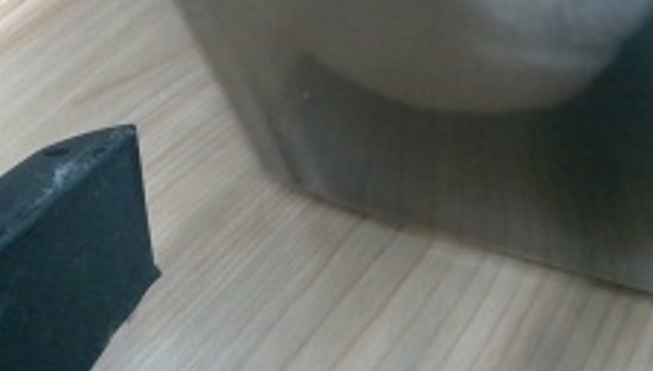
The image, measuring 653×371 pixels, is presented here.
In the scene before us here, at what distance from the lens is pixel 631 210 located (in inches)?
4.55

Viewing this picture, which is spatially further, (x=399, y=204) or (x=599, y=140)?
(x=399, y=204)

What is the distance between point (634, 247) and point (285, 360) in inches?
3.26

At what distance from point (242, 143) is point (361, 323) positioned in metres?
0.07

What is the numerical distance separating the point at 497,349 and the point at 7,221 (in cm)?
11.2

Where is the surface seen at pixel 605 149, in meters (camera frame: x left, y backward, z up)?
(-0.048, -0.103, 0.006)

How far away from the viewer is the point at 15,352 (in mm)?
68

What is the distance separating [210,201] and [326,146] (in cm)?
4.2

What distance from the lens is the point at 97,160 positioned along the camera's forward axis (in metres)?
0.08

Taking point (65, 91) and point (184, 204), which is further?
point (65, 91)

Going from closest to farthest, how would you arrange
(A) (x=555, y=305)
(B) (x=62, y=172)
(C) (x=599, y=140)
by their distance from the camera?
1. (B) (x=62, y=172)
2. (C) (x=599, y=140)
3. (A) (x=555, y=305)

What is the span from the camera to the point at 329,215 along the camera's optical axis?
0.564ft

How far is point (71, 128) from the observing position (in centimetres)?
19.8

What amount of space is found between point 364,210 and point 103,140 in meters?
0.10

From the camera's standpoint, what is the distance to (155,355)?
15.7cm

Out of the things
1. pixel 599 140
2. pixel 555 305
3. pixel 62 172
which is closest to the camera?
pixel 62 172

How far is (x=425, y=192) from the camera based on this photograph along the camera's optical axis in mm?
154

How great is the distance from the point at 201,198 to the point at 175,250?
0.053 ft

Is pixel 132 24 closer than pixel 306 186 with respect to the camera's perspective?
No

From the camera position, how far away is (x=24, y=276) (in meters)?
0.07

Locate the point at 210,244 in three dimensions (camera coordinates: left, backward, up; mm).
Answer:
(30, -171, -15)

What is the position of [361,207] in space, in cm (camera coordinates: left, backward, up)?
(-1.0, -17.1, -0.6)

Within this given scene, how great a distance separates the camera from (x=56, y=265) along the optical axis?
0.241 ft
